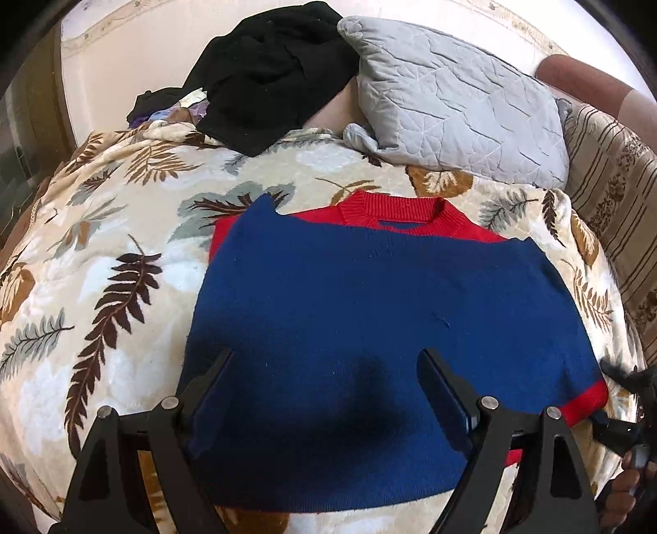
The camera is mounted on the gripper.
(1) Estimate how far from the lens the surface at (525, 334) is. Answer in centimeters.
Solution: around 17.0 centimeters
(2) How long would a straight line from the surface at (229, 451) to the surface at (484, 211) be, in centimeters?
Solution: around 42.2 centimeters
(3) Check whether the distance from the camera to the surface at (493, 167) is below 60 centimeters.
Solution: yes
